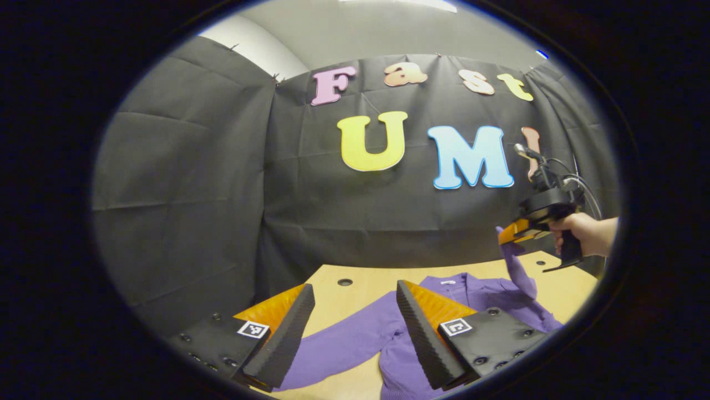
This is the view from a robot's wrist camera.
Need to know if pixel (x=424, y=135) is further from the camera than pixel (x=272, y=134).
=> No
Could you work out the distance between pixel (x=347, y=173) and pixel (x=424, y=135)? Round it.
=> 0.43 meters
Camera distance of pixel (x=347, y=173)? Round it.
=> 0.84 meters
